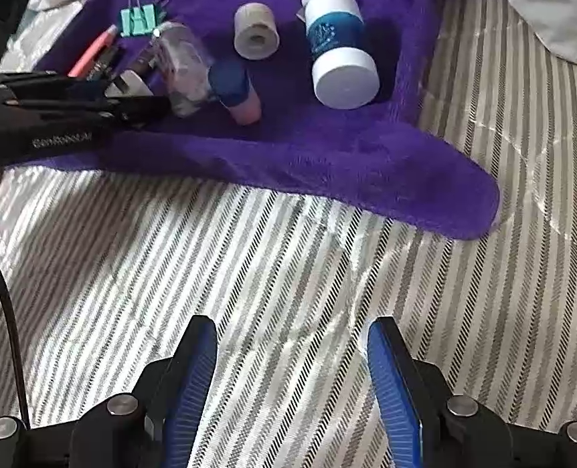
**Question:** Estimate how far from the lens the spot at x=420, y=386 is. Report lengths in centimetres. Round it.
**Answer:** 8 centimetres from the camera.

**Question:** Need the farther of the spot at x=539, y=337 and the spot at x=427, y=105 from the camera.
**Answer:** The spot at x=427, y=105 is farther.

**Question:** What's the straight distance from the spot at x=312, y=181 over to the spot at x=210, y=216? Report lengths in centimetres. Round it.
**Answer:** My estimate is 7 centimetres.

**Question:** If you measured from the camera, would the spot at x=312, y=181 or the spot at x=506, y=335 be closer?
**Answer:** The spot at x=506, y=335, I think.

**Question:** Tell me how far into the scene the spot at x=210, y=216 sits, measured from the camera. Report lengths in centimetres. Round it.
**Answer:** Looks like 23 centimetres.

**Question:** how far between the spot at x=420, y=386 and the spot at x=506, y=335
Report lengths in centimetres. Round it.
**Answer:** Around 10 centimetres, point to point.

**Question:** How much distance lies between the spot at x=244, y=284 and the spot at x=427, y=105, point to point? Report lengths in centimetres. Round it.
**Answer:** I get 14 centimetres.

